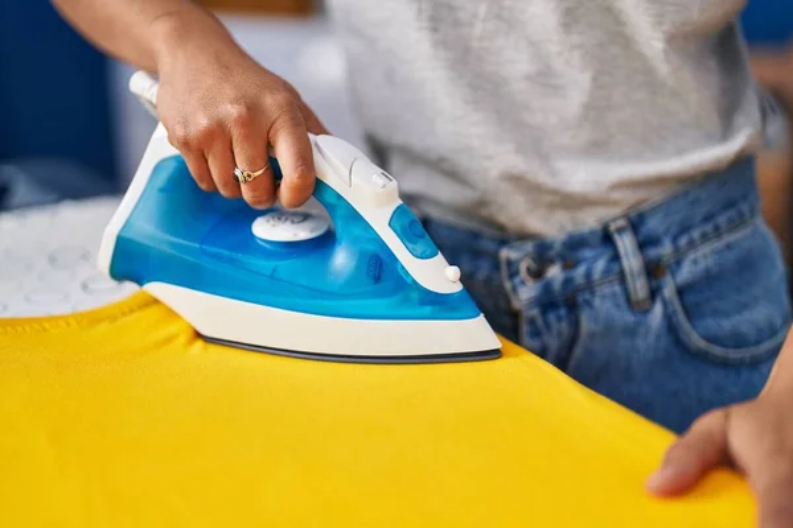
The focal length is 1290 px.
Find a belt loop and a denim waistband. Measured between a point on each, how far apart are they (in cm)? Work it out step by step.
Belt loop: pixel (631, 263), depth ≈ 88.6 cm
Denim waistband: pixel (627, 239), depth ≈ 88.9 cm
Offset in the image plane ≈ 1.6 cm
Depth offset = 88.9 - 88.6 = 0.3 cm
Total distance = √(offset in the image plane² + depth offset²) = √(1.6² + 0.3²) = 1.6 cm
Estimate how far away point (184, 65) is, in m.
0.842
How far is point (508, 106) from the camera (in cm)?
89.4
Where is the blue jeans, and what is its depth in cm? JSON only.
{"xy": [642, 297], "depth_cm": 88.9}
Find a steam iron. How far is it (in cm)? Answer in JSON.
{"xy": [294, 263], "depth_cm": 83.8}
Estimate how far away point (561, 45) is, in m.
0.863
